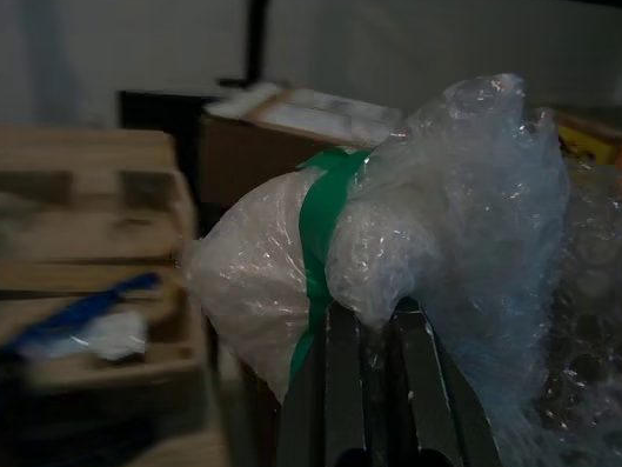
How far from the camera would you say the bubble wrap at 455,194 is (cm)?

approx. 10.1 centimeters

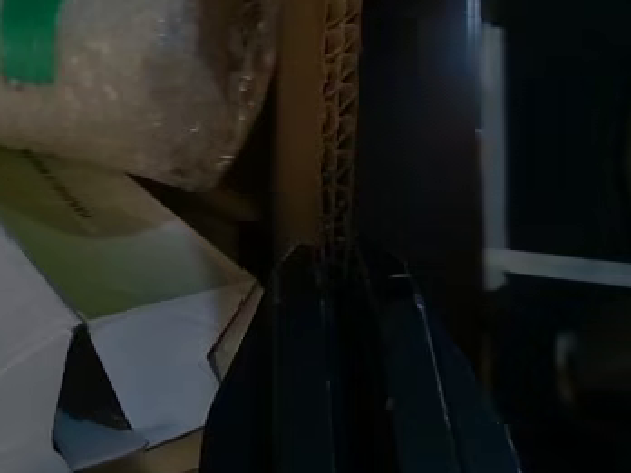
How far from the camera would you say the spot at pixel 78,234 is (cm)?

approx. 15.9 centimeters

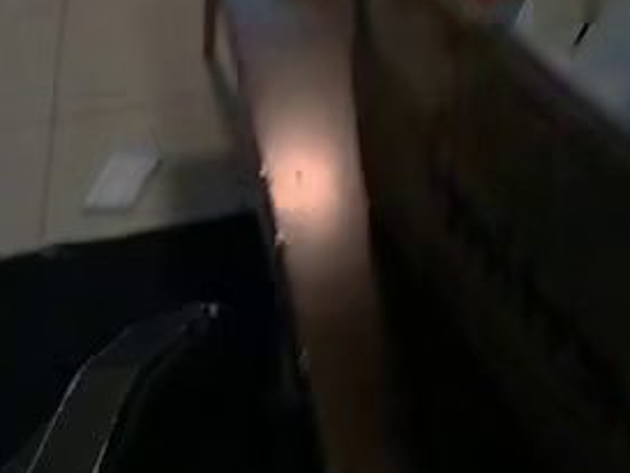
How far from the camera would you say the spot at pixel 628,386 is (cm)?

approx. 23.7 centimeters

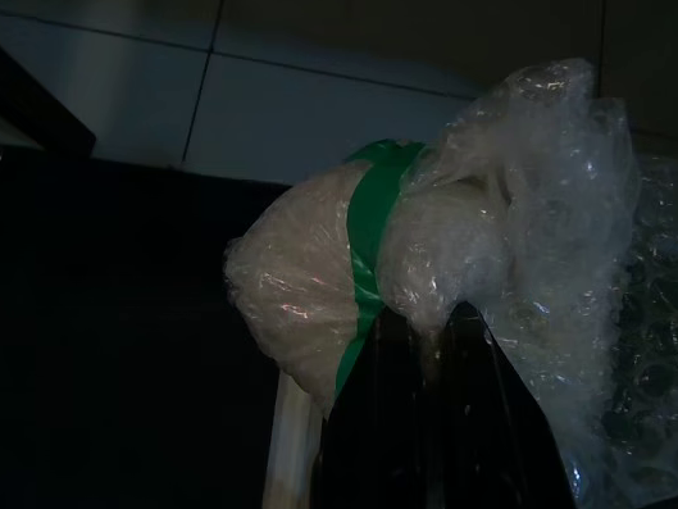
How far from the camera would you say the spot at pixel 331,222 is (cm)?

approx. 12.7 centimeters

